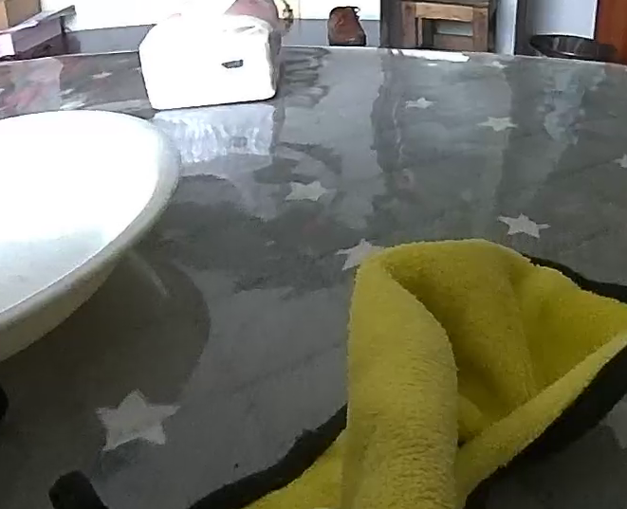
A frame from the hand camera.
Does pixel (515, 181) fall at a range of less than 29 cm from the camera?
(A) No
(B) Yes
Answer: A
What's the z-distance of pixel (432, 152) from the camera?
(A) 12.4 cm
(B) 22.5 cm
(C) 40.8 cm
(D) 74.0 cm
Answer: C
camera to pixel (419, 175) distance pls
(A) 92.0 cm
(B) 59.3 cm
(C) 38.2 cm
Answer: C
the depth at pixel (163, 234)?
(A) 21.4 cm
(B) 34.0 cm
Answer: B
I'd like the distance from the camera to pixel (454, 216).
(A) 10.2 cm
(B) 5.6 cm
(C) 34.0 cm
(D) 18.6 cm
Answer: C
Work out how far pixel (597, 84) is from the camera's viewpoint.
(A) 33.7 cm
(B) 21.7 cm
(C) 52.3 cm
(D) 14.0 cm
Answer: C
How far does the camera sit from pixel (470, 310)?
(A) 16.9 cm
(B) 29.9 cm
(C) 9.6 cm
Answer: A
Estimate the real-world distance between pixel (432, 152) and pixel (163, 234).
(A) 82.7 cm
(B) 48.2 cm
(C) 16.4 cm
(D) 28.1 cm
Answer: C
